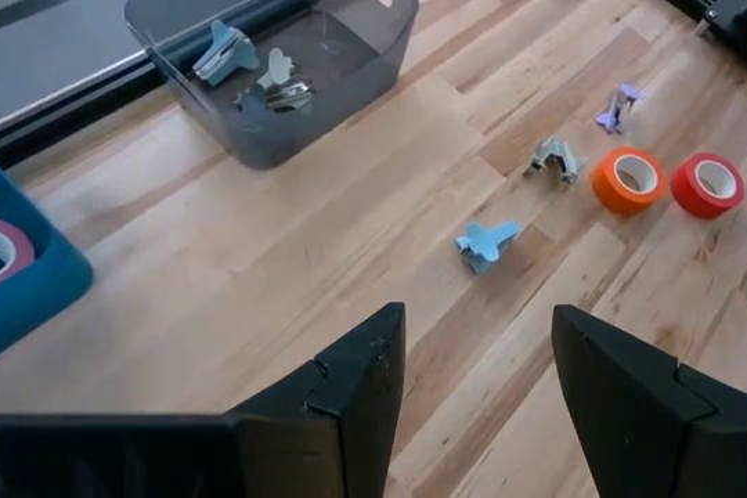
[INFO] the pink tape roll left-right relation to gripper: left
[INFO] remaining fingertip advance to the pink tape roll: 17.3 centimetres
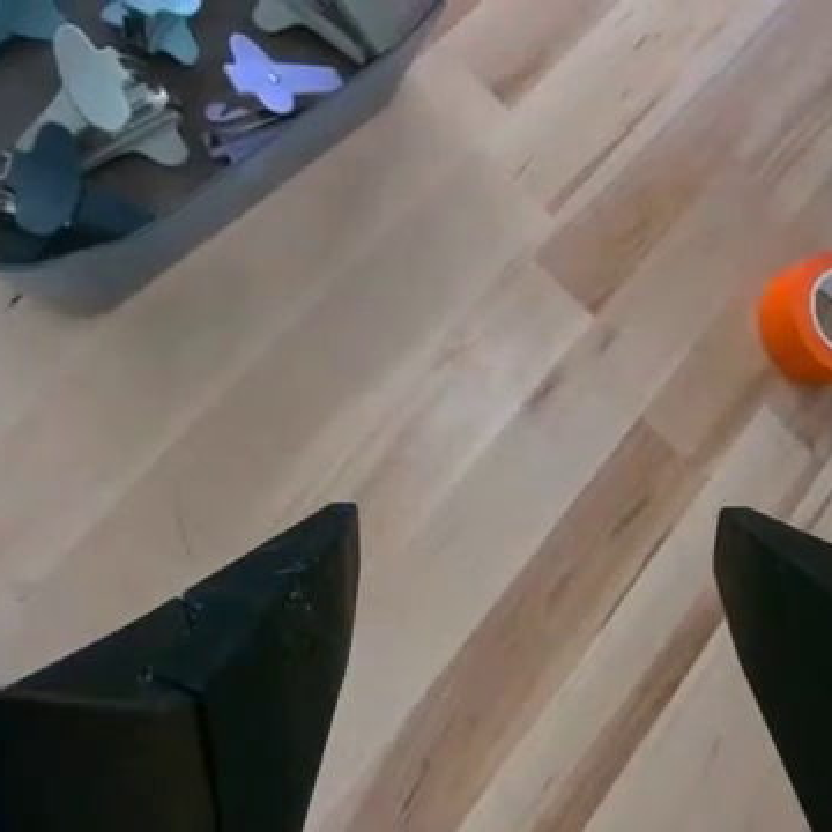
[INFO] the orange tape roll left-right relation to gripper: right
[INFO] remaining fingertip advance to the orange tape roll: 25.6 centimetres
